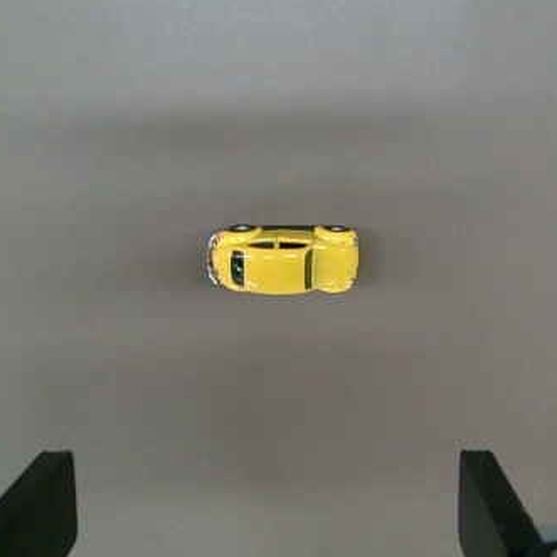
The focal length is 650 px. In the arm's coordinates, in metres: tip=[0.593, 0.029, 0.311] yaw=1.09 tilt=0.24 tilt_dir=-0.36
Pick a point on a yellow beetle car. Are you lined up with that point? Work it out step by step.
Yellow beetle car: pixel (254, 259)
Going straight down, the gripper lands at: (280, 160)
Error right in the image: about -0.020 m
Error up in the image: about -0.060 m
Image right, in the arm's axes = (cos(yaw), sin(yaw)) = (cos(1.09), sin(1.09)) = (0.462, 0.887)
Image up, in the arm's axes = (-sin(yaw), cos(yaw)) = (-0.887, 0.462)
Move = error right * image right + error up * image up = -0.020 * (0.462, 0.887) + (-0.060) * (-0.887, 0.462) = (0.044, -0.045) m
Target = tip + move = (0.593, 0.029) + (0.044, -0.045) = (0.637, -0.016) m
Length of the move = sqrt(0.044^2 + (-0.045)^2) = 0.063 m
Lined up (within 0.02 m)? 0.063 >= 0.02, so no
